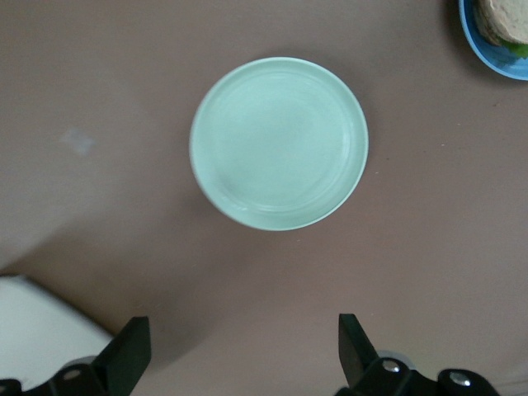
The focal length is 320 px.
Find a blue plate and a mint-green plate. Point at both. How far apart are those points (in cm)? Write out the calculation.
Blue plate: pixel (512, 66), depth ≈ 33.6 cm
Mint-green plate: pixel (279, 135), depth ≈ 37.2 cm
Difference across the image ≈ 25.5 cm
Depth difference = 37.2 - 33.6 = 3.6 cm
Distance = √(difference across the image² + depth difference²) = √(25.5² + 3.6²) = 25.8 cm
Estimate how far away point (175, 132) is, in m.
0.37
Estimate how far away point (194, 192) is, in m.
0.41
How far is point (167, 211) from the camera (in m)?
0.42
